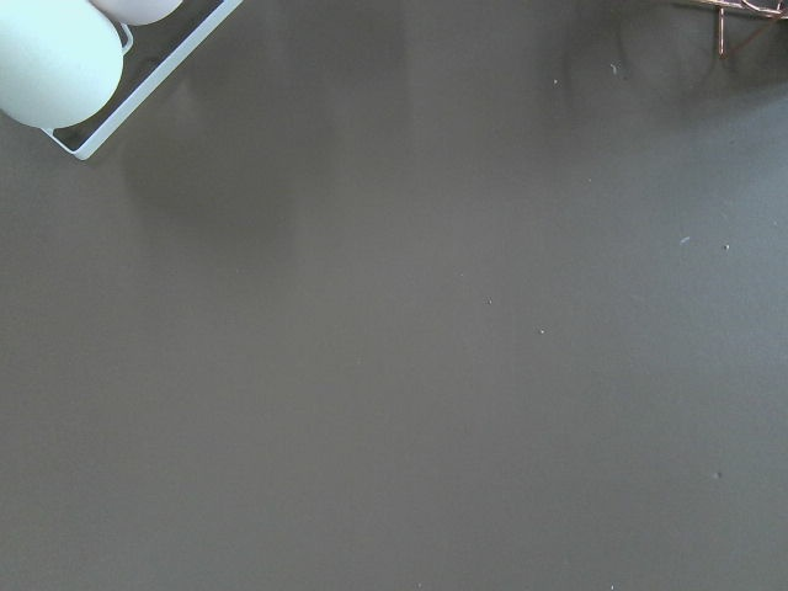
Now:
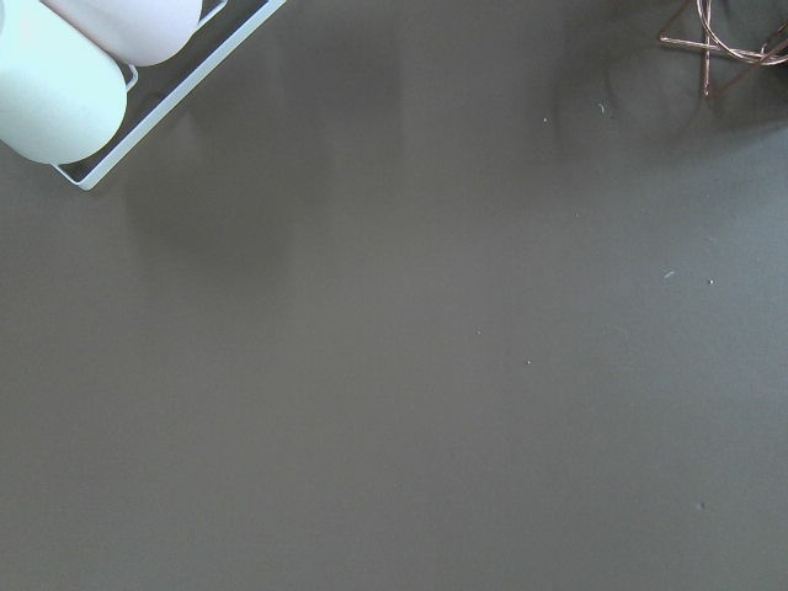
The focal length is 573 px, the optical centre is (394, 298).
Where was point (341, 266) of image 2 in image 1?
[348, 235]
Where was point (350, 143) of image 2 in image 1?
[354, 107]
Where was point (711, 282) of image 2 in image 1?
[727, 247]
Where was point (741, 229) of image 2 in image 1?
[758, 192]
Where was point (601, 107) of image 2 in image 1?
[613, 68]
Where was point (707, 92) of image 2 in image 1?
[722, 51]
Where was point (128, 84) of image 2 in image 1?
[125, 46]
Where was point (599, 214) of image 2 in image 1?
[612, 179]
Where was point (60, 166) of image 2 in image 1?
[55, 133]
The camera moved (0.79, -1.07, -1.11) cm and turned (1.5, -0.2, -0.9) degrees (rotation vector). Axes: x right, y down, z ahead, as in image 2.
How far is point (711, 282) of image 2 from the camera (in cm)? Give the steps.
Same point in image 1: (727, 247)
Lens distortion: small
With the camera's turn undone = (727, 247) rotated by (-1.5, 0.2, 0.9) degrees = (730, 267)
Parallax in x = 730 - 711 = 19 px
Pixels from centre = 730 - 394 = 336 px
Depth = (focal length × move right - pixels from centre × move ahead) / parallax = (573 × 0.79 - 336 × (-1.11)) / 19 = (452.67 - (-372.96)) / 19 = 825.63 / 19 = 43.5 cm
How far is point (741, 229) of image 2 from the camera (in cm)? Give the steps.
Same point in image 1: (758, 192)
Lens distortion: small
With the camera's turn undone = (758, 192) rotated by (-1.5, 0.2, 0.9) degrees = (761, 213)
Parallax in x = 761 - 741 = 20 px
Pixels from centre = 761 - 394 = 367 px
Depth = (focal length × move right - pixels from centre × move ahead) / parallax = (573 × 0.79 - 367 × (-1.11)) / 20 = (452.67 - (-407.37)) / 20 = 860.04 / 20 = 43.0 cm
